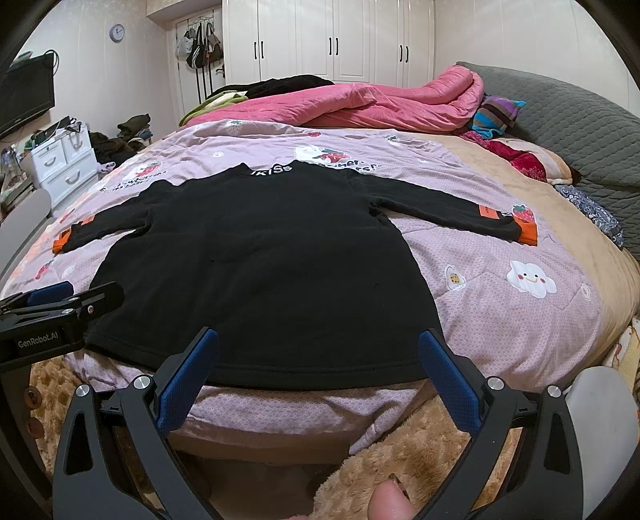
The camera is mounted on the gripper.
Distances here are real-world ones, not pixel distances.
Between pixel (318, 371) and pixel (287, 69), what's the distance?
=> 2.864 m
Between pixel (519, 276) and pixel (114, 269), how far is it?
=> 0.547 m
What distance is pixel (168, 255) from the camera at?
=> 0.280 m
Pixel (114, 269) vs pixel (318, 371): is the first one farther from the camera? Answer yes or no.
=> yes
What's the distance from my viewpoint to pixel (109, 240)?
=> 0.324 m
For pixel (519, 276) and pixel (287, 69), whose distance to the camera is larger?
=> pixel (287, 69)
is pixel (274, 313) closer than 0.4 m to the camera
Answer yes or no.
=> yes
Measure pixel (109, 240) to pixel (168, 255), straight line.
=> 0.191 m
